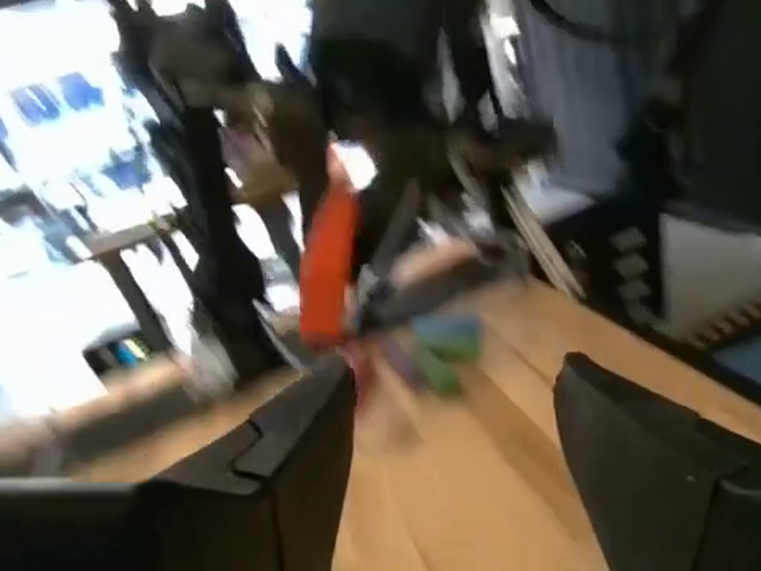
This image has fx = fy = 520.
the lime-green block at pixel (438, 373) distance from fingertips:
417 millimeters.
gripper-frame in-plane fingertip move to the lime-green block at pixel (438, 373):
21 millimeters to the right, 201 millimeters down.
